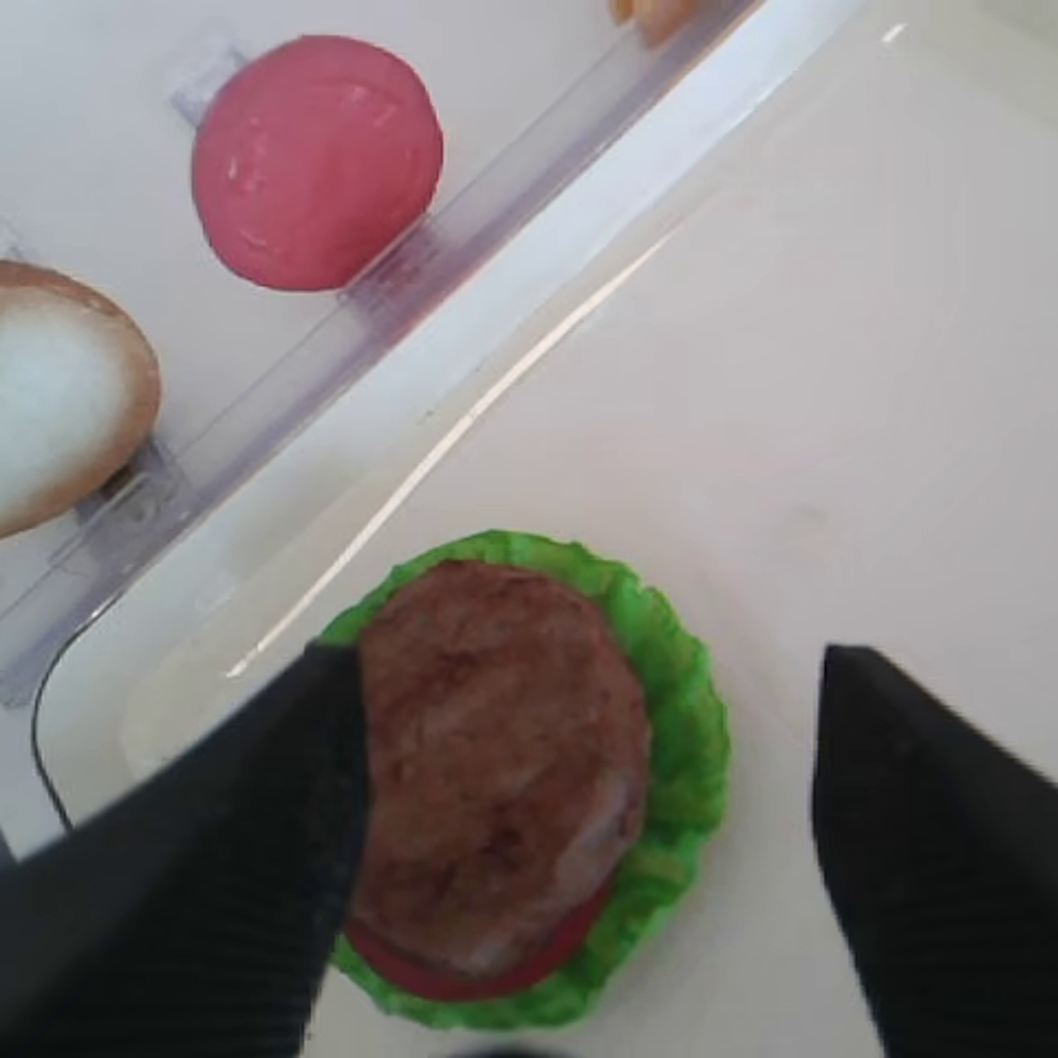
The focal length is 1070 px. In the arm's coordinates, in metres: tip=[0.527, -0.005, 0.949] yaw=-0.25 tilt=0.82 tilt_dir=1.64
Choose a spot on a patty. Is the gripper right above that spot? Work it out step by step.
Patty: at (505, 695)
Going straight down, the gripper lands at: (793, 834)
Error right in the image: about -0.053 m
Error up in the image: about 0.027 m
Image right, in the arm's axes = (cos(yaw), sin(yaw)) = (cos(-0.25), sin(-0.25)) = (0.969, -0.247)
Image up, in the arm's axes = (-sin(yaw), cos(yaw)) = (0.247, 0.969)
Move = error right * image right + error up * image up = -0.053 * (0.969, -0.247) + 0.027 * (0.247, 0.969) = (-0.045, 0.039) m
Goal = tip + move = (0.527, -0.005) + (-0.045, 0.039) = (0.482, 0.034) m
Length of the move = sqrt((-0.045)^2 + 0.039^2) = 0.060 m
Lined up (within 0.02 m)? 0.060 >= 0.02, so no
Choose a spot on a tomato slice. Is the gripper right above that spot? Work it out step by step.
Tomato slice: at (426, 981)
Going straight down, the gripper lands at: (793, 834)
Error right in the image: about -0.080 m
Error up in the image: about -0.032 m
Image right, in the arm's axes = (cos(yaw), sin(yaw)) = (cos(-0.25), sin(-0.25)) = (0.969, -0.247)
Image up, in the arm's axes = (-sin(yaw), cos(yaw)) = (0.247, 0.969)
Move = error right * image right + error up * image up = -0.080 * (0.969, -0.247) + (-0.032) * (0.247, 0.969) = (-0.085, -0.011) m
Goal = tip + move = (0.527, -0.005) + (-0.085, -0.011) = (0.442, -0.016) m
Length of the move = sqrt((-0.085)^2 + (-0.011)^2) = 0.086 m
Lined up (within 0.02 m)? 0.086 >= 0.02, so no
